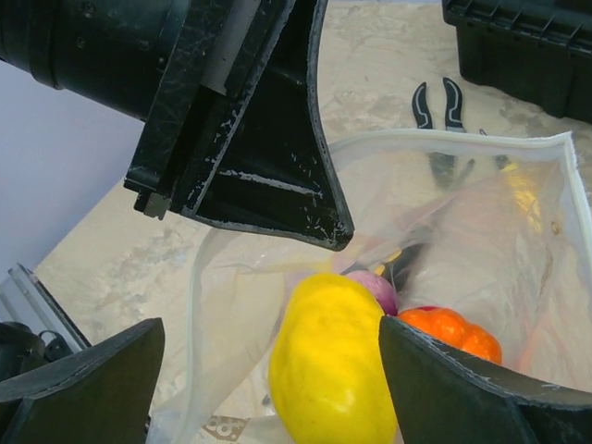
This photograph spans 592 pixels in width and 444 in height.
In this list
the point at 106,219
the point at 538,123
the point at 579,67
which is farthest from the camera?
the point at 106,219

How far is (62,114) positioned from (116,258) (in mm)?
233

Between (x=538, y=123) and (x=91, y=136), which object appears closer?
(x=538, y=123)

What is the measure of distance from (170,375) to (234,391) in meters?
0.084

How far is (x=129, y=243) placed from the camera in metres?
0.558

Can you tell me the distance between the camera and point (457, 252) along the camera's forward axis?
0.394m

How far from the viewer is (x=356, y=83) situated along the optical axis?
0.594 meters

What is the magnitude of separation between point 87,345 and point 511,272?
0.482 meters

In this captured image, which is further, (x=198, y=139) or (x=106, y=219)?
(x=106, y=219)

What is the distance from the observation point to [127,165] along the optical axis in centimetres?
68.3

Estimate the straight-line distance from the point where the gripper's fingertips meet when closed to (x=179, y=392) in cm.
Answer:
31.2

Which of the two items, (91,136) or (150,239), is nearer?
(150,239)

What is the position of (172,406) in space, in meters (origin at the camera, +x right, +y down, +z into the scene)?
(-0.126, 0.187, 0.397)

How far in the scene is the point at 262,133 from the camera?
15.1 centimetres

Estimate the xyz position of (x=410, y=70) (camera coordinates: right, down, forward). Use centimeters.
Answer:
(15.9, -21.2, 57.2)

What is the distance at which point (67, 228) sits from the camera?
64.5 cm

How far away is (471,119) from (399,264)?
20.8 cm

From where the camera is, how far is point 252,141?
15.2 cm

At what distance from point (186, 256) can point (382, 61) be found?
1.316 feet

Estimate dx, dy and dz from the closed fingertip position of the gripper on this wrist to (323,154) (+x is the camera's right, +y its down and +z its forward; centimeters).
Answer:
(2.1, -6.5, 1.6)

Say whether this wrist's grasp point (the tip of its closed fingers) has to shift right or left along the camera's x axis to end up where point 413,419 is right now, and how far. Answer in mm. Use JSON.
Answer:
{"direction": "right", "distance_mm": 42}

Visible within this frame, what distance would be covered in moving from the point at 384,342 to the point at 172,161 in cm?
9.5

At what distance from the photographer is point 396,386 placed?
12.4cm

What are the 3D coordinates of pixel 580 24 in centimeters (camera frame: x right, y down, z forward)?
(23.4, -16.3, 34.4)

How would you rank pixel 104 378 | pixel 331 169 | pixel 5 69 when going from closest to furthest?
1. pixel 104 378
2. pixel 331 169
3. pixel 5 69

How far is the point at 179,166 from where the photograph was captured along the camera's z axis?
0.453ft

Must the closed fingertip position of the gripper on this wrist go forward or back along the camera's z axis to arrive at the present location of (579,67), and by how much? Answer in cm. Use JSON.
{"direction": "forward", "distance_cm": 22.5}
